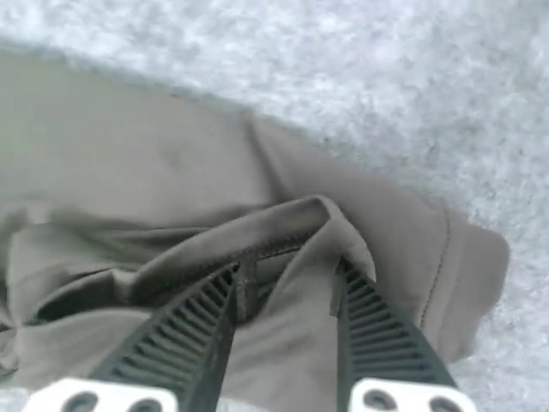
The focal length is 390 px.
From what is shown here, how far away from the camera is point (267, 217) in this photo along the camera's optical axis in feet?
0.44

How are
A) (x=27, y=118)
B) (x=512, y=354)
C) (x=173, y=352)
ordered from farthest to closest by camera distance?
(x=512, y=354)
(x=27, y=118)
(x=173, y=352)

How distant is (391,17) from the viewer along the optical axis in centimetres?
13.7

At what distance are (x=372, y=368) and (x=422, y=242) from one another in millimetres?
69

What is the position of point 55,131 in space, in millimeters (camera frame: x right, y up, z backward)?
(-77, 25, -131)

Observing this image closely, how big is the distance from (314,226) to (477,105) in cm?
7.7

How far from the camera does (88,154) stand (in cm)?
13.2

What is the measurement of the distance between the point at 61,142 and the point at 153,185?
3.4cm

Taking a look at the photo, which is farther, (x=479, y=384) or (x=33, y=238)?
(x=479, y=384)

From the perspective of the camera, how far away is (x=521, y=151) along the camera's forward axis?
0.497 feet

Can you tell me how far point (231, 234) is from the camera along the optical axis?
0.442 ft

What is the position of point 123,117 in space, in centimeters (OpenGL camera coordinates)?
(-5.4, 3.0, -13.1)

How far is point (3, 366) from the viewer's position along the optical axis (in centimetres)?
14.6

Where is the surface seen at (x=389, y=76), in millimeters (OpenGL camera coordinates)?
(39, 48, -142)

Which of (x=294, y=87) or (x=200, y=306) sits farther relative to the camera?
(x=294, y=87)

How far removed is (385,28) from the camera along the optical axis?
138 millimetres

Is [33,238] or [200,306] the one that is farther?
[33,238]

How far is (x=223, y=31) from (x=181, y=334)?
4.02 inches

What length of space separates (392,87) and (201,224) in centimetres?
8.6

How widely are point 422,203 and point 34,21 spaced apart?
5.90 inches

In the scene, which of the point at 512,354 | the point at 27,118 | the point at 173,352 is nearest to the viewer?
the point at 173,352

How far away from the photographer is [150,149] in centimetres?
13.3

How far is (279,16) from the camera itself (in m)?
0.14
